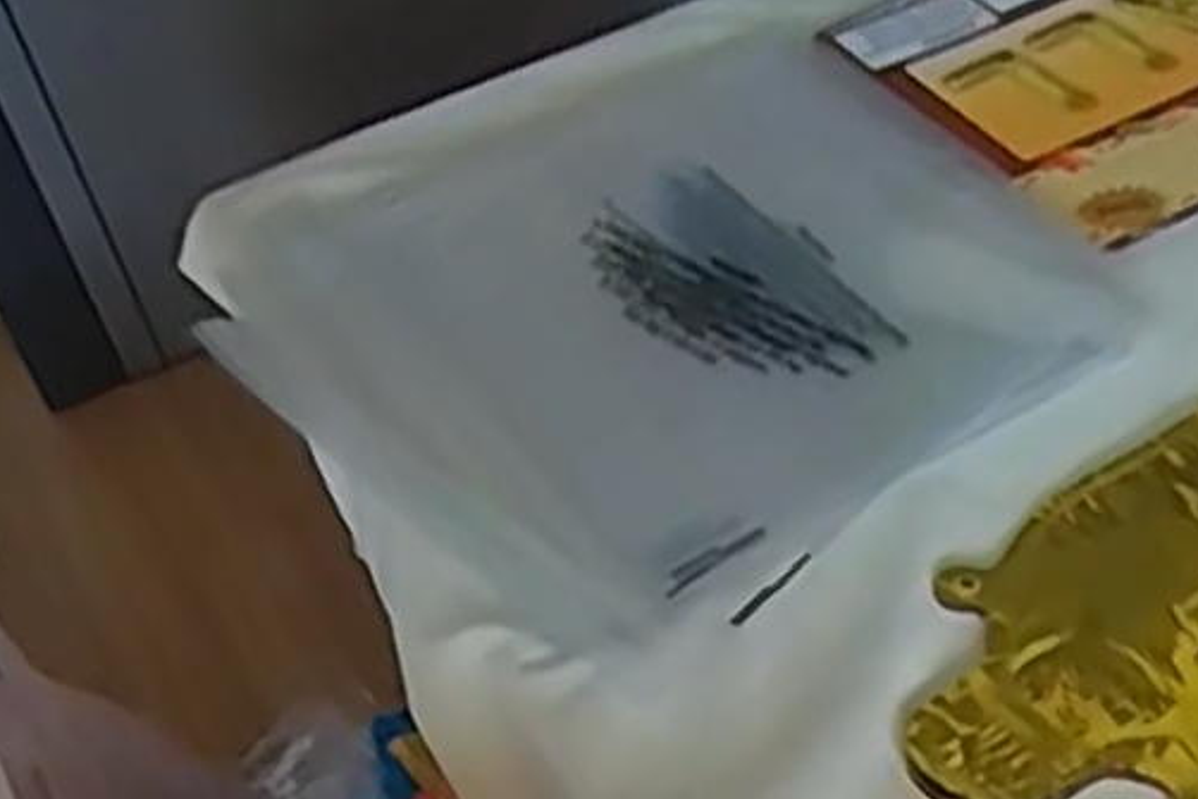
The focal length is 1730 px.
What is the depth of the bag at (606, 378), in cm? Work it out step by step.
Endpoints: (199, 334), (1125, 297)
True size ≈ 29.4 cm
Size in the image = sqrt((1125 - 199)^2 + (334 - 297)^2) = 927 px
Depth = focal length * true size / size in the image = 1730 * 29.4 / 927 = 54.9 cm
